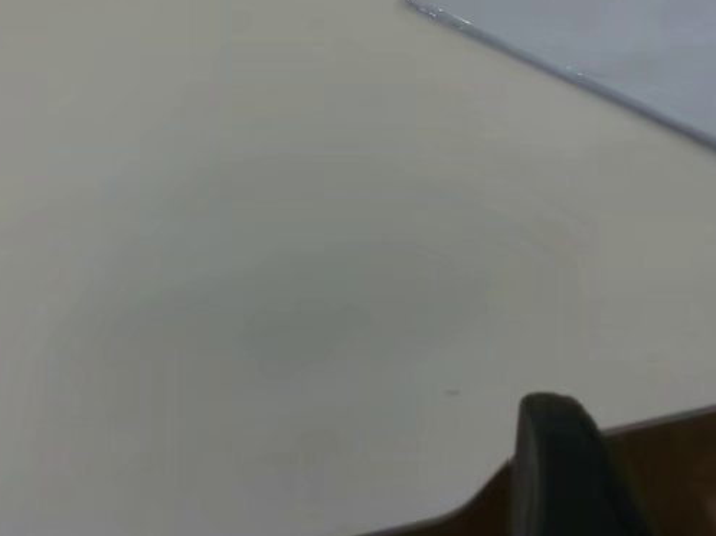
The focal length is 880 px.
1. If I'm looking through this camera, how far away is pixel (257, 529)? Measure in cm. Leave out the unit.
45.6
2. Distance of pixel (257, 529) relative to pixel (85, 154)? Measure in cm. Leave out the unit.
25.8
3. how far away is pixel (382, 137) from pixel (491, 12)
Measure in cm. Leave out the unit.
12.0
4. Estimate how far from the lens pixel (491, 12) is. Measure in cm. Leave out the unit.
58.7
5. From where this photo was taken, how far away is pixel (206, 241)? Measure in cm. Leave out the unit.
52.6
